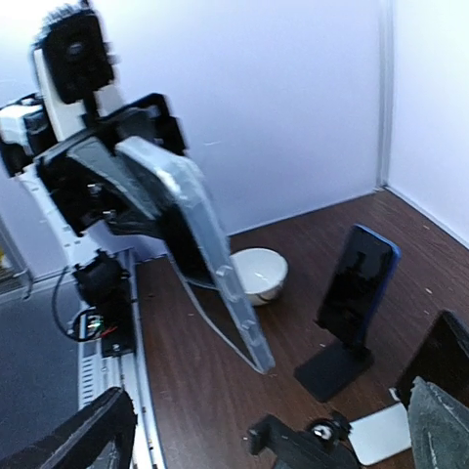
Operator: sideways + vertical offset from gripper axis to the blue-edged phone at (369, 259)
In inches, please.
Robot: The alignment correction needed for the blue-edged phone at (369, 259) in the gripper's own frame is 4.6 inches to the right and 3.6 inches down.
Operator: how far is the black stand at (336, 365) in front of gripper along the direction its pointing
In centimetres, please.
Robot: Along the gripper's pointing direction, the black stand at (336, 365) lies ahead of the fingertips by 28.8 centimetres.
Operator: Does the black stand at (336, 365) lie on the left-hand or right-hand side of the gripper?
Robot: The black stand at (336, 365) is positioned to the gripper's right.
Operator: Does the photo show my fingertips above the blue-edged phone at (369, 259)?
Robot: No.
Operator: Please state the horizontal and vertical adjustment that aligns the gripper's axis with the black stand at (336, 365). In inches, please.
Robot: The alignment correction needed for the black stand at (336, 365) in the gripper's frame is 4.1 inches to the right and 11.4 inches down.
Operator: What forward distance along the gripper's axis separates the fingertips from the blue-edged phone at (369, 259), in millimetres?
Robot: Ignoring sideways offset, the blue-edged phone at (369, 259) is ahead of the fingertips along the tool axis by 267 millimetres.
